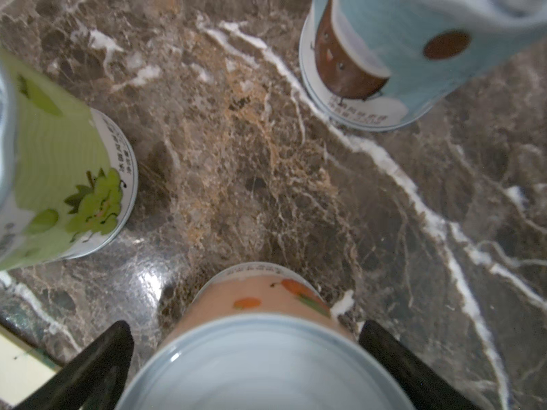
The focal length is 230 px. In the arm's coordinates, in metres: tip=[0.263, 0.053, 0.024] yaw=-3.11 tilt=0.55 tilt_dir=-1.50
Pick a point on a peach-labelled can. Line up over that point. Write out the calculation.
Peach-labelled can: pixel (259, 358)
Where the gripper would land: (242, 319)
Gap right in the image ~ 0.005 m
Gap up in the image ~ 0.014 m, ignoring height (the point only appears below the landing spot because of the viewpoint)
Image right, in the arm's axes = (cos(yaw), sin(yaw)) = (cos(-3.11), sin(-3.11)) = (-1.000, -0.032)
Image up, in the arm's axes = (-sin(yaw), cos(yaw)) = (0.032, -1.000)
Move = gap right * image right + gap up * image up = 0.005 * (-1.000, -0.032) + 0.014 * (0.032, -1.000) = (-0.005, -0.014) m
Target = tip + move = (0.263, 0.053) + (-0.005, -0.014) = (0.258, 0.039) m
Distance to move = sqrt((-0.005)**2 + (-0.014)**2) = 0.015 m
Lined up before moving (within 0.02 m)? 0.015 < 0.02, so yes
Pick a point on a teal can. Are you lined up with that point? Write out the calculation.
Teal can: pixel (397, 53)
Where the gripper would land: (242, 319)
Gap right in the image ~ 0.048 m
Gap up in the image ~ 0.092 m
Image right, in the arm's axes = (cos(yaw), sin(yaw)) = (cos(-3.11), sin(-3.11)) = (-1.000, -0.032)
Image up, in the arm's axes = (-sin(yaw), cos(yaw)) = (0.032, -1.000)
Move = gap right * image right + gap up * image up = 0.048 * (-1.000, -0.032) + 0.092 * (0.032, -1.000) = (-0.045, -0.094) m
Target = tip + move = (0.263, 0.053) + (-0.045, -0.094) = (0.218, -0.041) m
Distance to move = sqrt((-0.045)**2 + (-0.094)**2) = 0.104 m
Lined up (within 0.02 m)? 0.104 >= 0.02, so no
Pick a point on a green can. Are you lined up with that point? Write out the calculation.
Green can: pixel (24, 160)
Where the gripper would land: (242, 319)
Gap right in the image ~ -0.057 m
Gap up in the image ~ 0.060 m
Image right, in the arm's axes = (cos(yaw), sin(yaw)) = (cos(-3.11), sin(-3.11)) = (-1.000, -0.032)
Image up, in the arm's axes = (-sin(yaw), cos(yaw)) = (0.032, -1.000)
Move = gap right * image right + gap up * image up = -0.057 * (-1.000, -0.032) + 0.060 * (0.032, -1.000) = (0.059, -0.058) m
Target = tip + move = (0.263, 0.053) + (0.059, -0.058) = (0.322, -0.005) m
Distance to move = sqrt(0.059**2 + (-0.058)**2) = 0.083 m
Lined up (within 0.02 m)? 0.083 >= 0.02, so no
